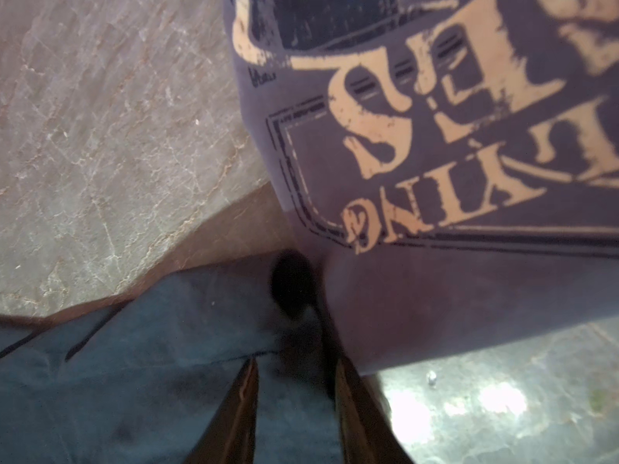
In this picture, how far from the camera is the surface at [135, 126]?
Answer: About 0.150 meters from the camera.
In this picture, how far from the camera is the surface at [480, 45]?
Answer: About 0.081 meters from the camera.
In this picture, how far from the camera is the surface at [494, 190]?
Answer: About 0.082 meters from the camera.
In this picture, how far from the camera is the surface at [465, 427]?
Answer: About 0.115 meters from the camera.
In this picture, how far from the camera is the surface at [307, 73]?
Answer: About 0.089 meters from the camera.
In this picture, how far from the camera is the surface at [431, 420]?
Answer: About 0.118 meters from the camera.
